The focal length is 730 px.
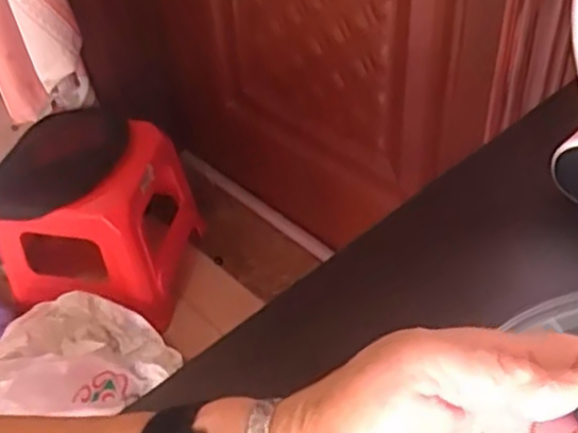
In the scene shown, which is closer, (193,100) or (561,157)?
(561,157)

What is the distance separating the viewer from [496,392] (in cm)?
24.0

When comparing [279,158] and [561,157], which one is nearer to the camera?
[561,157]

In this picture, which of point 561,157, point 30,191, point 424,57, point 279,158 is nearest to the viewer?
point 561,157

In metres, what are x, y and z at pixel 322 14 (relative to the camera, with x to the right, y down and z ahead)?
(0.047, -0.287, 1.032)

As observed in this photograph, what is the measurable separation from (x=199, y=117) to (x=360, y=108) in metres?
0.575

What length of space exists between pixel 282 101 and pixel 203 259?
0.358m

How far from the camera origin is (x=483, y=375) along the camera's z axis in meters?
0.238

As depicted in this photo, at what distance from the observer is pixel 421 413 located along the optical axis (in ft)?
0.785

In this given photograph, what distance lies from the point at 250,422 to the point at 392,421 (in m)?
0.054

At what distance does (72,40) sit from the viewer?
1.214 metres

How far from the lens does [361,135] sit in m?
1.173

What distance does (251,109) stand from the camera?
1.432 meters

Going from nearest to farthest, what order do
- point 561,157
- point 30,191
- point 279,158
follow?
1. point 561,157
2. point 30,191
3. point 279,158

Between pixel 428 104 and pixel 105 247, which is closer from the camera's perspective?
pixel 428 104

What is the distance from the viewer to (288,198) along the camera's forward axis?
5.017ft

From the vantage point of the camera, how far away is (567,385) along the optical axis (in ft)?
0.778

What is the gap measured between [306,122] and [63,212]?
1.438 ft

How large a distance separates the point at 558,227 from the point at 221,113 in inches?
44.61

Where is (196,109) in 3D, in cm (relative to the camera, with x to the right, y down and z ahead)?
(-20.6, -23.7, 161.1)

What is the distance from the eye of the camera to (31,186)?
1.247m

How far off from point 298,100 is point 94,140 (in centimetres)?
37.3

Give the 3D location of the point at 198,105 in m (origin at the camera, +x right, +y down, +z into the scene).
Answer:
(-0.199, -0.244, 1.594)
